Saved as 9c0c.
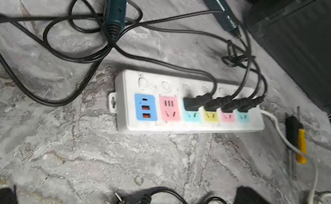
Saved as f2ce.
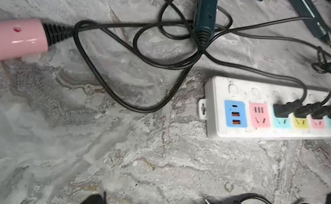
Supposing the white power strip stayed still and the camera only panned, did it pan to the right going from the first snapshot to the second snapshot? no
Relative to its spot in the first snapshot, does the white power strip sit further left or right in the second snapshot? right
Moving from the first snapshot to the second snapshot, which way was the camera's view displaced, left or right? left
